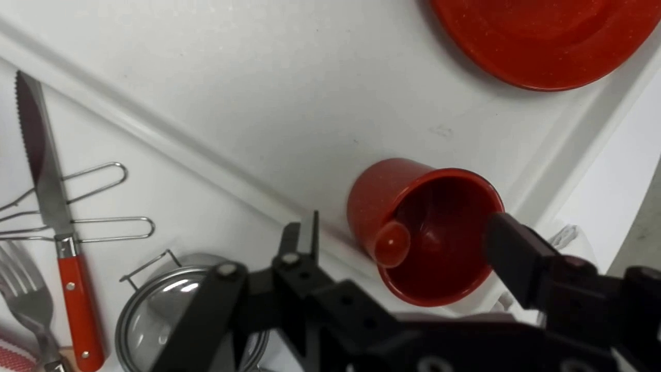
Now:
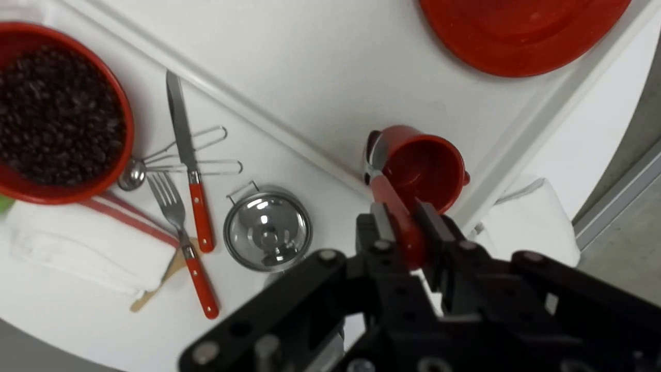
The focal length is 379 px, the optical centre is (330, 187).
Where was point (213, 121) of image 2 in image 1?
[104, 155]
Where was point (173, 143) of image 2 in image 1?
[30, 192]
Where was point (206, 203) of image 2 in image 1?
[90, 290]
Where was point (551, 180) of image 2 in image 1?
[583, 228]
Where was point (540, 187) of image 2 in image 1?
[575, 239]
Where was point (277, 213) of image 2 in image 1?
hidden
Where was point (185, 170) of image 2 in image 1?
[51, 236]
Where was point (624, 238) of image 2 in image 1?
hidden
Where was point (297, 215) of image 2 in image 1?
hidden
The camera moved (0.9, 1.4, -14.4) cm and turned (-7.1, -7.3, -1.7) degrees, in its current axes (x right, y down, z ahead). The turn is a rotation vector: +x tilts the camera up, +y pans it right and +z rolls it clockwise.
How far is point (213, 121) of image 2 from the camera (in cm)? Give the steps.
In image 1: (104, 155)
Lens distortion: small
Corrected for the turn = (104, 155) rotated by (7.1, 7.3, 1.7) degrees = (163, 105)
Disparity in x = 163 - 213 = -50 px
Pixels from centre = 163 - 330 = -167 px
Depth = (focal length × move right - pixels from centre × move ahead) / disparity = (379 × 0.9 - (-167) × (-14.4)) / (-50) = (341.1 - 2404.8) / (-50) = -2063.7 / (-50) = 41.3 cm
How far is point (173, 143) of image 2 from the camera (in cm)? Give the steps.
In image 1: (30, 192)
Lens distortion: small
Corrected for the turn = (30, 192) rotated by (7.1, 7.3, 1.7) degrees = (101, 139)
Disparity in x = 101 - 173 = -72 px
Pixels from centre = 101 - 330 = -229 px
Depth = (focal length × move right - pixels from centre × move ahead) / disparity = (379 × 0.9 - (-229) × (-14.4)) / (-72) = (341.1 - 3297.6) / (-72) = -2956.5 / (-72) = 41.1 cm
